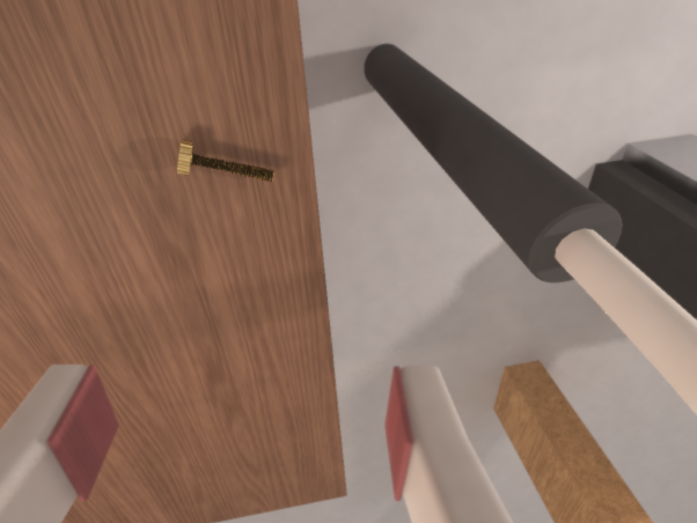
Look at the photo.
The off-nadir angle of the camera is 38°.
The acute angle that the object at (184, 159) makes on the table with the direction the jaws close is 16°.
